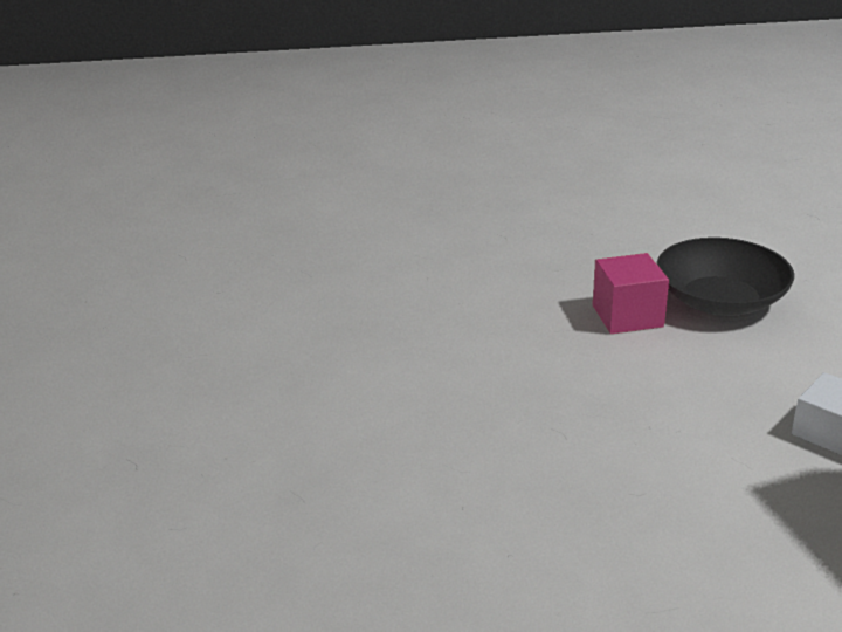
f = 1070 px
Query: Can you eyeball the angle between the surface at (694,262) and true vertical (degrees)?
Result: 47
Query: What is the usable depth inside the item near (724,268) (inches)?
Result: 0.7
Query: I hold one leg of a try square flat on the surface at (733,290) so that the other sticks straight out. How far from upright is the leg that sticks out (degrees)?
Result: 0
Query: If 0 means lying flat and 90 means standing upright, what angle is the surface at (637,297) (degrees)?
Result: 90
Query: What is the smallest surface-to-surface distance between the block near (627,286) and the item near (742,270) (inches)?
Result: 0.2
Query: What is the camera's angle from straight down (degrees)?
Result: 58
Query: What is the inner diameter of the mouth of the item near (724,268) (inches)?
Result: 3.1
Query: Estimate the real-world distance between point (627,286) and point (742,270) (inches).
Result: 4.1
